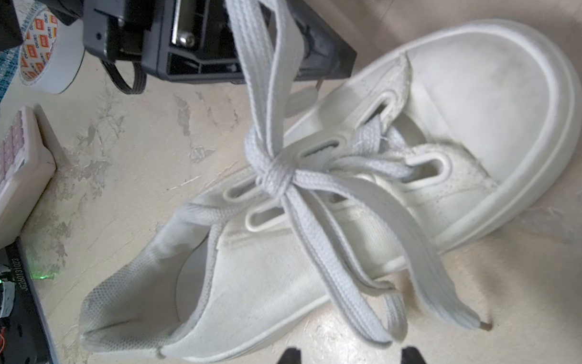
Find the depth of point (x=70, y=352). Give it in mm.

348

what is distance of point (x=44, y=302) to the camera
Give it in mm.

388

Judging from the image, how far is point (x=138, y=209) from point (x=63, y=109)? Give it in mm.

189

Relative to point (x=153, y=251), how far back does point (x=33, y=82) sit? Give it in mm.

237

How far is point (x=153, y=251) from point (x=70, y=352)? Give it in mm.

249

